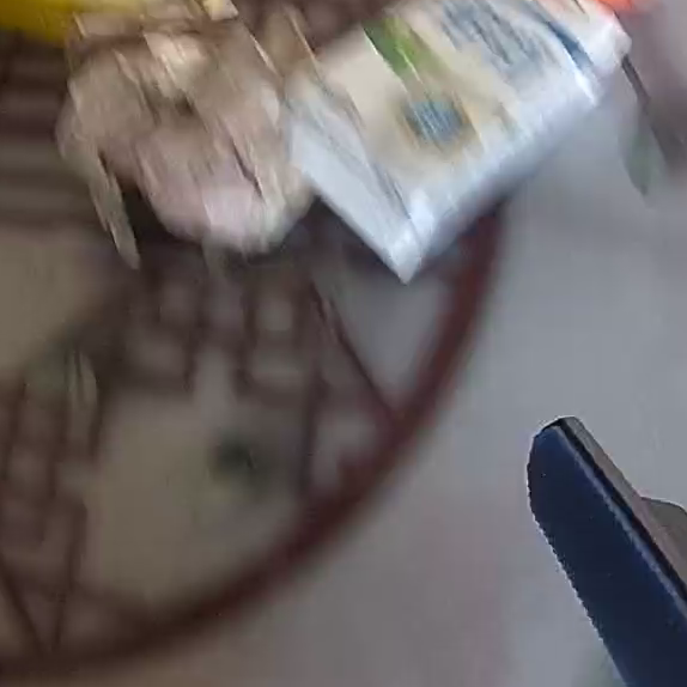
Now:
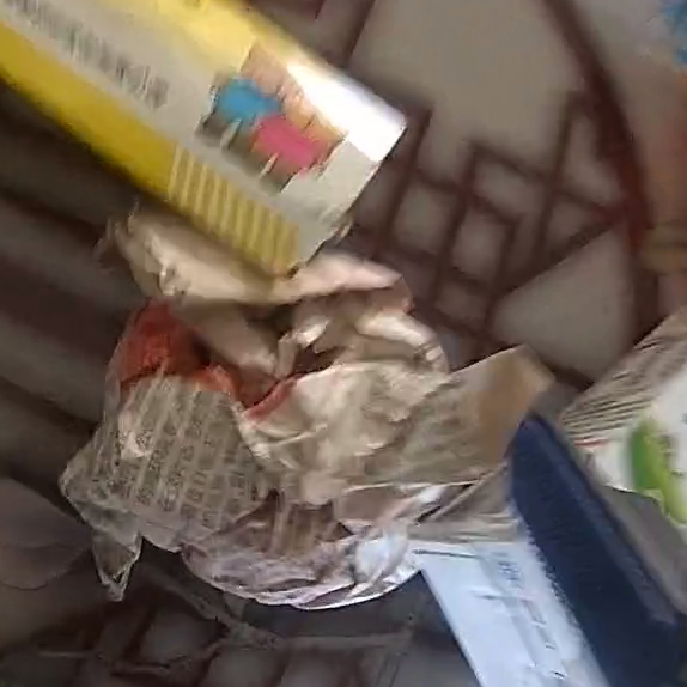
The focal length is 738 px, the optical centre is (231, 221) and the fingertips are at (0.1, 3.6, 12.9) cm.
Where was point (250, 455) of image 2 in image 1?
[134, 82]
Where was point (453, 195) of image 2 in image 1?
[299, 1]
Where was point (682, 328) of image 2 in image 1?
out of view
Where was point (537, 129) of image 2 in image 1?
out of view
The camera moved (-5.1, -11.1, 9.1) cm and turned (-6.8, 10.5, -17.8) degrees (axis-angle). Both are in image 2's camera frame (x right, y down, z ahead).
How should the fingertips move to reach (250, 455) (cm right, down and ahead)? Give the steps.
In image 1: (134, 82)
Lens distortion: small
Corrected for the turn = (134, 82) rotated by (6.8, -10.5, 17.8) degrees = (54, -64)
Parallax in y = -64 - 455 = -519 px
Pixels from centre = -64 - 221 = -285 px
Depth = (focal length × move down - pixels from centre × move ahead) / parallax = (738 × (-11.1) - (-285) × 9.1) / (-519) = (-8191.8 - (-2593.5)) / (-519) = -5598.3 / (-519) = 10.8 cm
Right of the camera ≈ 0.3 cm
Down from the camera ≈ 3.6 cm
From the fingertips = (right, down, depth) - fingertips = (0.3, 3.6, 10.8) - (0.1, 3.6, 12.9) = (0.2, 0.0, -2.1) cm
Between the fingers? yes
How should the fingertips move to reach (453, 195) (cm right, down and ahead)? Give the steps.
In image 1: (299, 1)
Lens distortion: small
Corrected for the turn = (299, 1) rotated by (6.8, -10.5, 17.8) degrees = (246, -83)
Parallax in y = -83 - 195 = -278 px
Pixels from centre = -83 - 221 = -304 px
Depth = (focal length × move down - pixels from centre × move ahead) / parallax = (738 × (-11.1) - (-304) × 9.1) / (-278) = (-8191.8 - (-2766.4)) / (-278) = -5425.4 / (-278) = 19.5 cm
Right of the camera = (x - centre x) × depth / focal length = (453 - 231) × 19.5 / 738 = 5.9 cm
Down from the camera = (y - centre y) × depth / focal length = (195 - 221) × 19.5 / 738 = -0.7 cm
From the fingertips = (right, down, depth) - fingertips = (5.9, -0.7, 19.5) - (0.1, 3.6, 12.9) = (5.8, -4.3, 6.6) cm
Between the fingers? no
